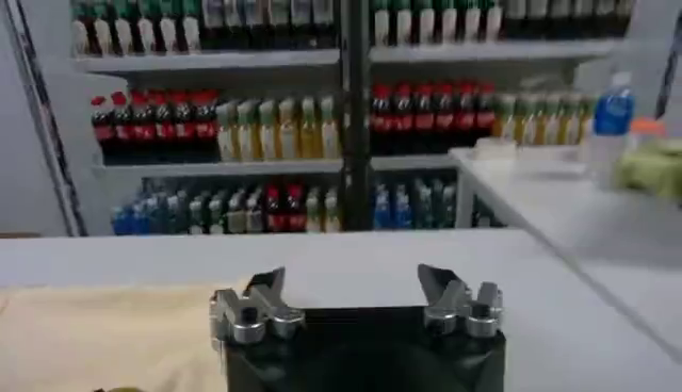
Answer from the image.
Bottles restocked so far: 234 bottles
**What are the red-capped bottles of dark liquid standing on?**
A white shelf

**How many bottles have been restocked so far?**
So far, 234 bottles have been restocked.

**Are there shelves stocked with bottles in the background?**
Yes, there are.

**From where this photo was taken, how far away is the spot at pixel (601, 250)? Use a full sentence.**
The spot at pixel (601, 250) appears at a camera distance of 440 mm.

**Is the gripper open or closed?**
Open

